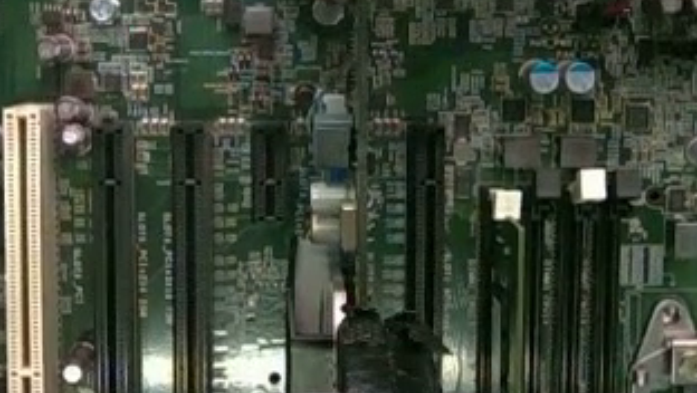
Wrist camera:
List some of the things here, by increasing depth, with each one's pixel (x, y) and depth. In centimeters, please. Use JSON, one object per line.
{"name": "blue capacitor", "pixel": [541, 77], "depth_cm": 22.9}
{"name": "blue capacitor", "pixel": [579, 77], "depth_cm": 22.9}
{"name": "black memory slot", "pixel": [269, 141], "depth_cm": 23.1}
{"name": "black memory slot", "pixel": [425, 144], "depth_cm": 23.2}

